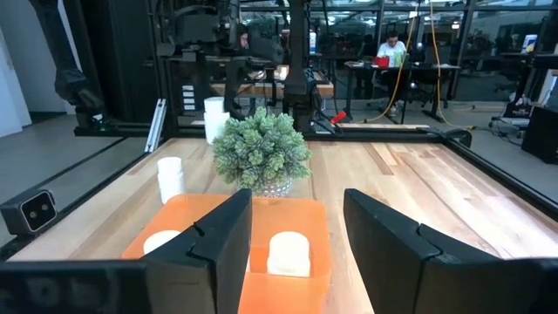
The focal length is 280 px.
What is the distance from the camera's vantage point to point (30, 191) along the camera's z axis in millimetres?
383

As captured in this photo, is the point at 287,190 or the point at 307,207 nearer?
the point at 307,207

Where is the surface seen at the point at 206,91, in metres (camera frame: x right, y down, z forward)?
(-0.111, -0.103, 0.444)

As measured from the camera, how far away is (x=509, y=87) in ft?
12.494

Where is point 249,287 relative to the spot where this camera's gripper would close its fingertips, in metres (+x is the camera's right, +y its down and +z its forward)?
(-0.033, 0.088, 0.123)

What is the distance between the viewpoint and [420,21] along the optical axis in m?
3.608

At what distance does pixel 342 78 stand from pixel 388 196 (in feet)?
11.585

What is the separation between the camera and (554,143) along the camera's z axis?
274.8 cm

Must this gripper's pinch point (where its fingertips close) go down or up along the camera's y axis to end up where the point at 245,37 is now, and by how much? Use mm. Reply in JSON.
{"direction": "up", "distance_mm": 194}

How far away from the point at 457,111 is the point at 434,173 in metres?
4.404

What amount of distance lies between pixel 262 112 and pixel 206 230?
39.5 centimetres

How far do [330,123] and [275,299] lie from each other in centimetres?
61.9

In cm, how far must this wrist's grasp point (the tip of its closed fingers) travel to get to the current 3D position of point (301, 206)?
23.6

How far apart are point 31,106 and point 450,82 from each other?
5935mm

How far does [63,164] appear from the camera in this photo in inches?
112.20

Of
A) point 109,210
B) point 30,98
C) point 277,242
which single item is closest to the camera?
point 277,242

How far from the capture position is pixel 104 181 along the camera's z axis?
1.739 ft

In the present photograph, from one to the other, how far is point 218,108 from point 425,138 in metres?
0.574

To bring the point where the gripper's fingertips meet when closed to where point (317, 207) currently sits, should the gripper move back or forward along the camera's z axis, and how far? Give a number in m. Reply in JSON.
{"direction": "forward", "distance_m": 0.224}

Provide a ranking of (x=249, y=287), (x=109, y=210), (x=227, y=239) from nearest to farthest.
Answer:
1. (x=227, y=239)
2. (x=249, y=287)
3. (x=109, y=210)

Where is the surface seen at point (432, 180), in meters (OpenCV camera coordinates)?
(0.296, 0.046, 0.539)

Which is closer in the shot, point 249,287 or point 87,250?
point 249,287

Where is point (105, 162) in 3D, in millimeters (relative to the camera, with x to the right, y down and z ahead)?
(-1755, 59, 2897)

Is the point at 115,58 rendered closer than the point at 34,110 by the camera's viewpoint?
Yes

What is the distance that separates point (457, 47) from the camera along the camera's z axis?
3678 millimetres

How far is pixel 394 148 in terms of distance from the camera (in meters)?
0.705

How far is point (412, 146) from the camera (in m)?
0.719
